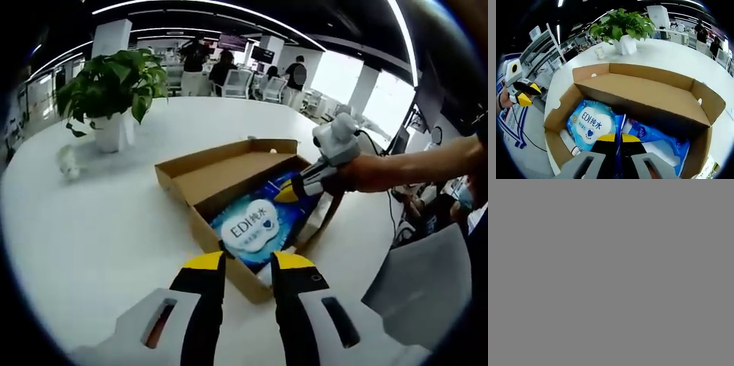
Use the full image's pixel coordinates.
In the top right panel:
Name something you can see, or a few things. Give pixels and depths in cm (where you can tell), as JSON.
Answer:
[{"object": "open cardboard shoe box", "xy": [644, 94]}, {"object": "potted green plant", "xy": [620, 28], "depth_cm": 26.4}]

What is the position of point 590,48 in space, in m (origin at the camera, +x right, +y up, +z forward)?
(-0.515, 0.882, 1.196)

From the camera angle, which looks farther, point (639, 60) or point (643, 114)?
point (639, 60)

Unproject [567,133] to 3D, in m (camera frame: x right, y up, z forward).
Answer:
(-0.139, -0.101, 0.164)

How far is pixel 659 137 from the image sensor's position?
0.085 meters

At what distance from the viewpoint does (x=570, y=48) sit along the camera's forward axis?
3971 millimetres

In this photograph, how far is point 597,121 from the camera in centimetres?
15.1

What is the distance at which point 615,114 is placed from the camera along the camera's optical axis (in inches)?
5.66

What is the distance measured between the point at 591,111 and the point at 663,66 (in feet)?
1.057

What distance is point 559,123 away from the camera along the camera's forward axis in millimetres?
160

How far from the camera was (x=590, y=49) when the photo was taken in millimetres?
1055

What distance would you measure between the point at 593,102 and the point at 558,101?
0.288 m

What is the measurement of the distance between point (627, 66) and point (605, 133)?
8.11 inches

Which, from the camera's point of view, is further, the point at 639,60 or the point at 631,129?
the point at 639,60

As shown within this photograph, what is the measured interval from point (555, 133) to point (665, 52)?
0.647 metres

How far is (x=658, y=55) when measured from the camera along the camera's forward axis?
352 millimetres

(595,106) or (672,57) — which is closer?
(595,106)

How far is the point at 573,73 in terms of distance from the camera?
17.6 centimetres
